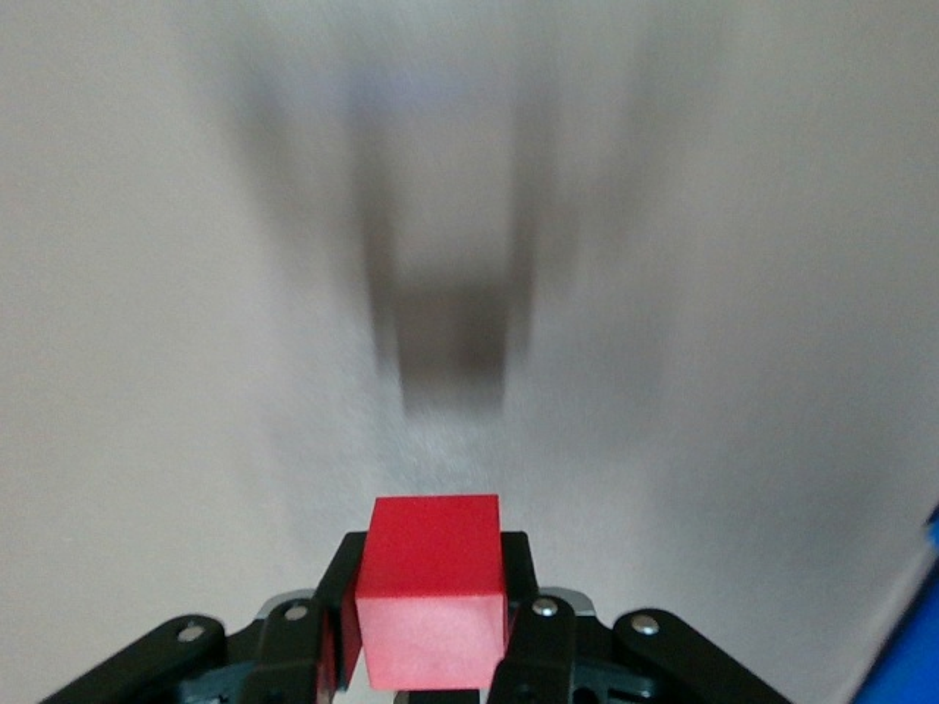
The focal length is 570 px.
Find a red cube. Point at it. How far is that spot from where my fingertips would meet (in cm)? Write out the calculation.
Where the fingertips would meet: pixel (435, 561), depth ≈ 16.4 cm
Red cube: pixel (432, 578), depth ≈ 13.8 cm
Forward = object depth − fingertip depth = 13.8 − 16.4 = -2.6 cm
Right of the fingertips ≈ 0.1 cm
Down from the fingertips ≈ -0.5 cm
Total distance = √(forward² + right² + down²) = √((-2.6)² + 0.1² + (-0.5)²) = 2.6 cm
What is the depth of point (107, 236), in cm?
17.4
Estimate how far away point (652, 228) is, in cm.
18.0
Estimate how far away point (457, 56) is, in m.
0.154
